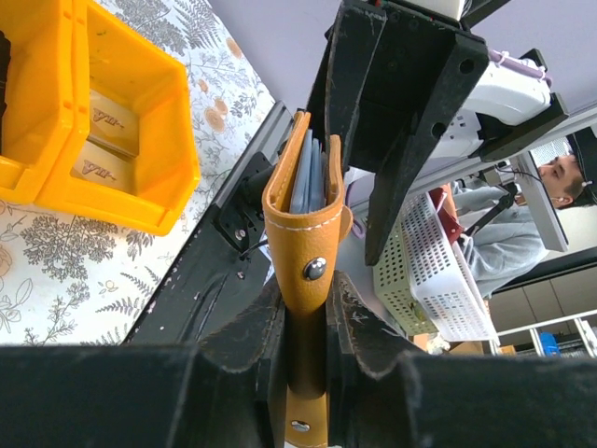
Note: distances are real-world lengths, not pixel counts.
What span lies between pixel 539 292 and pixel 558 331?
486 millimetres

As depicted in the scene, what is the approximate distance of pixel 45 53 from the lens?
315 millimetres

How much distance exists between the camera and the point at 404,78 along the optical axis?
20.9cm

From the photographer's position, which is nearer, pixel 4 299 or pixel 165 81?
pixel 4 299

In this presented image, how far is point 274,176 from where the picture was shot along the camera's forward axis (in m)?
0.107

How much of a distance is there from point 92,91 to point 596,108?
2.557 feet

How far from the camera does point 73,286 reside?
1.078 ft

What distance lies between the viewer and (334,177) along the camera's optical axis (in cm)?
10.7

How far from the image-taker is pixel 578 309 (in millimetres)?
4067

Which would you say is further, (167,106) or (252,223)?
(252,223)

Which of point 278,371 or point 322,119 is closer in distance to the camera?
point 278,371

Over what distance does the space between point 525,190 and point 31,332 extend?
1.088m

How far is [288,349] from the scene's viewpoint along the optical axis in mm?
116

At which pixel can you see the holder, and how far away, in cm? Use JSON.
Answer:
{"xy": [304, 224], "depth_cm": 9.4}

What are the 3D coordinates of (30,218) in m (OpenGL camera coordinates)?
(-0.209, 0.004, -0.319)

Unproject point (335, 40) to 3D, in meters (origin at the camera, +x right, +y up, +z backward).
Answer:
(0.018, 0.087, -0.190)

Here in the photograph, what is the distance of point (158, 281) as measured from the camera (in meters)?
0.400

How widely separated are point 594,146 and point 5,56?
3.292 feet
